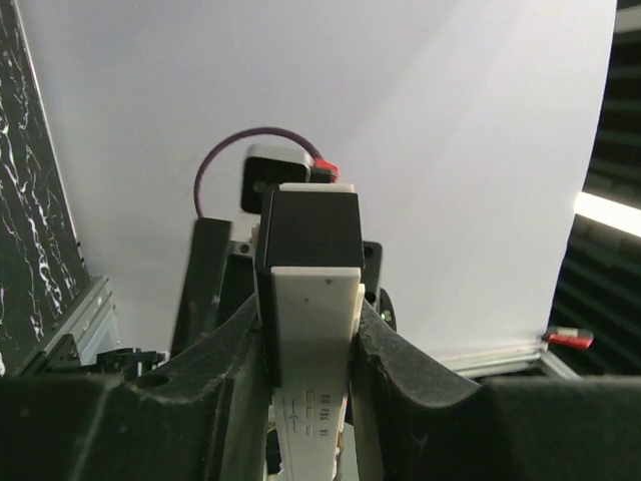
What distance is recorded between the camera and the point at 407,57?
74.7 centimetres

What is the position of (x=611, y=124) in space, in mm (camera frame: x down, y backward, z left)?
(-629, -2350, -1583)

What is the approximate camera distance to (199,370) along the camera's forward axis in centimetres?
7.9

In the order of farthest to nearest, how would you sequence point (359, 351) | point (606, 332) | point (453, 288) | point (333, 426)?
1. point (606, 332)
2. point (453, 288)
3. point (333, 426)
4. point (359, 351)

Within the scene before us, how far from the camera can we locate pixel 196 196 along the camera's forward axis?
76.7 centimetres

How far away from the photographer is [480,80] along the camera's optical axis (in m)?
0.775

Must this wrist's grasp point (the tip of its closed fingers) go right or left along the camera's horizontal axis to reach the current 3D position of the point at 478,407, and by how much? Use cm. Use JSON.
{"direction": "right", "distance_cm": 1.6}

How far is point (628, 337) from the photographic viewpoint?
235.2 centimetres

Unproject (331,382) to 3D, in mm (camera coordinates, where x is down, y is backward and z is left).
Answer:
(40, -122, -3)

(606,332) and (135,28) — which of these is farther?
(606,332)

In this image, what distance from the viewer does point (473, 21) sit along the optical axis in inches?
29.12

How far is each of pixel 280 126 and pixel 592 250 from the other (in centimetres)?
253.8

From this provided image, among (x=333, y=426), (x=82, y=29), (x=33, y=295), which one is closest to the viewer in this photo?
(x=333, y=426)

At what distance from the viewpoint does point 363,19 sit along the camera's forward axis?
2.360 ft

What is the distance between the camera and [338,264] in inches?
3.66

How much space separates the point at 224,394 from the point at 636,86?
2777mm

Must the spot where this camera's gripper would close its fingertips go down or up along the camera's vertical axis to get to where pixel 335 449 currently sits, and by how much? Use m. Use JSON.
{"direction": "down", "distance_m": 0.056}

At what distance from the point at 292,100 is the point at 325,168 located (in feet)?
1.644

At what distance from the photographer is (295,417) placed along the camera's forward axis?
0.445ft

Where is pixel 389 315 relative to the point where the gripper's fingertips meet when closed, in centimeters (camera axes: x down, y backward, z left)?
(4.0, -19.6, -5.8)

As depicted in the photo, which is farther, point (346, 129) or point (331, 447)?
point (346, 129)

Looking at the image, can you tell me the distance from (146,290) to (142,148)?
26.8cm

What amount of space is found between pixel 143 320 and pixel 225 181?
32.3cm

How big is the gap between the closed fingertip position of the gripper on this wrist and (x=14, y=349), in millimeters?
511

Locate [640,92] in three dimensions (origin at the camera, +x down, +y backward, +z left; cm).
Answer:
(-74.1, -216.7, -160.6)

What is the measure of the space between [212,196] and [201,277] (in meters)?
0.573

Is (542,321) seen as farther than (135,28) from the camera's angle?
Yes
